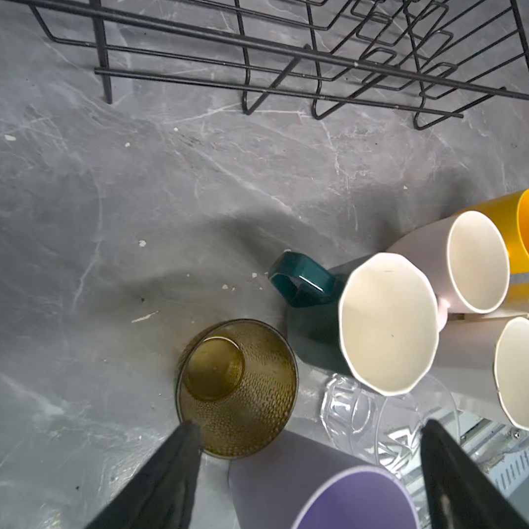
With y measured downward from the top of the image, whose center has the lower y number, the dark teal mug at pixel [308, 280] or the lilac plastic tumbler at pixel [350, 505]?
Answer: the dark teal mug
Want the lilac plastic tumbler at pixel [350, 505] closer to the image centre? Push it from which side, right or left?
Answer: right
